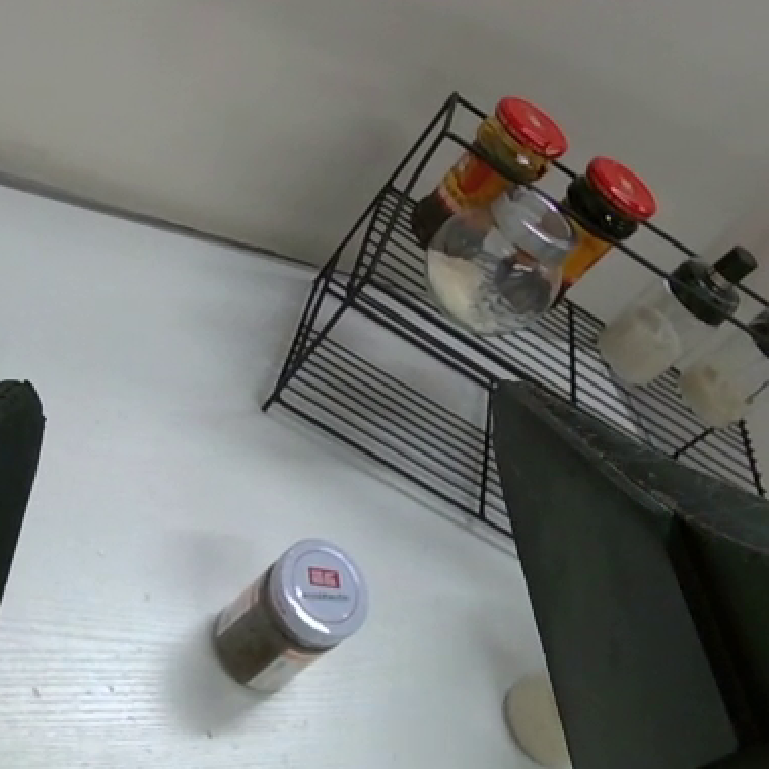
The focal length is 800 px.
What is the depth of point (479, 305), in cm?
60.8
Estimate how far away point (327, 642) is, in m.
0.45
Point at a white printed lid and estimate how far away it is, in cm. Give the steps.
Location: (315, 583)
Edges: (286, 551), (348, 633)
Size in pixels = sqrt((348 - 286)^2 + (633 - 551)^2) = 103 px
True size: about 5.9 cm
Distance = focal length * true size / size in pixels = 800 * 5.9 / 103 = 45.8 cm
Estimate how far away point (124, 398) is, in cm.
60.7
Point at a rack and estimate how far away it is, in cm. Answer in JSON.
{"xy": [333, 384], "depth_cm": 73.1}
